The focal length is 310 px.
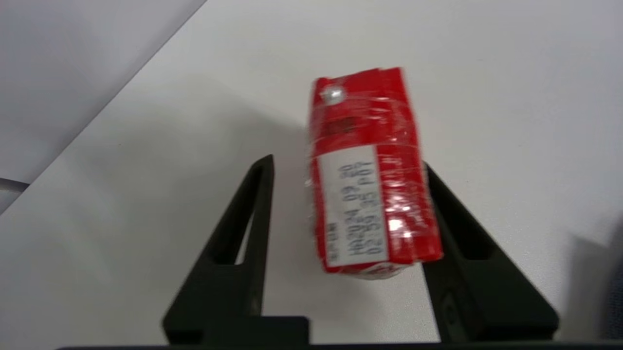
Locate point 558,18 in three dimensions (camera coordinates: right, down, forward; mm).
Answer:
(141, -94, 182)

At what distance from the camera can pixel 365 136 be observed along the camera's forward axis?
0.09 metres

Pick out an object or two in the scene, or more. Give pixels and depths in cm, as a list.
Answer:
- milk [369, 175]: 8.3 cm

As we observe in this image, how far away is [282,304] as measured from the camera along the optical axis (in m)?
0.15

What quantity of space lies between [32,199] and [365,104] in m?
0.20

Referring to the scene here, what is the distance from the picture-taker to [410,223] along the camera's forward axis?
0.08 meters

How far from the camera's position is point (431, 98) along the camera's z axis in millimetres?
175

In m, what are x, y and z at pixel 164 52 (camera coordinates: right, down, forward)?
(-0.094, -0.078, 0.192)

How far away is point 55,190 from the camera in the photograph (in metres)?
0.17

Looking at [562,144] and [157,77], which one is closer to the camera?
[562,144]

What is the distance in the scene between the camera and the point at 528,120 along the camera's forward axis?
16.8 cm

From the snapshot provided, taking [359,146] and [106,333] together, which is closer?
[359,146]

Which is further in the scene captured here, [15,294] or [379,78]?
[15,294]

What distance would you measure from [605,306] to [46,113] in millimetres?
288

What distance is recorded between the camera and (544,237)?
0.15 metres

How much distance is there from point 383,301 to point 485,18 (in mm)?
172

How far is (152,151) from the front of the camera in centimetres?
17.7

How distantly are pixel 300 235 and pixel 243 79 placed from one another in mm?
97
